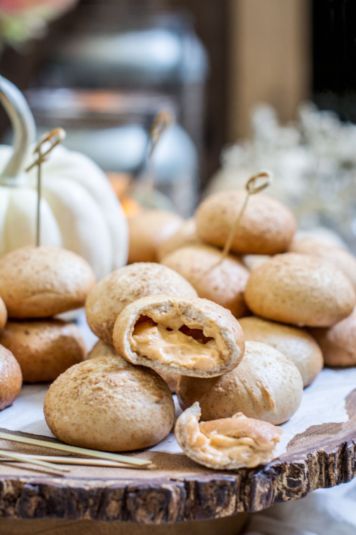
### I'd like the real length of the bitten bagel piece located at column 180, row 336, please.
2.0 inches

### Is the bitten bagel piece located at column 180, row 336 or the looped bamboo skewer located at column 39, row 161 the nearer one?
The bitten bagel piece

